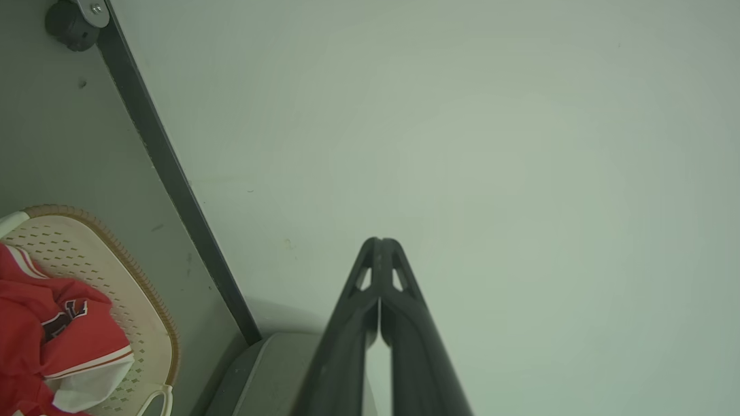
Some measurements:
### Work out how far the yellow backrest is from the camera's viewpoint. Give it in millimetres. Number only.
yellow backrest not visible

### Tell me the distance between the camera and point column 357, row 71. Give it in millimetres. Number only.
522

### Any basket in view? Write 1 for yes and 0 for no.
1

### When you look at this photo, can you tell me which of the two, point column 607, row 141 or point column 733, row 362, is positioned farther away from the camera that took it?
point column 733, row 362

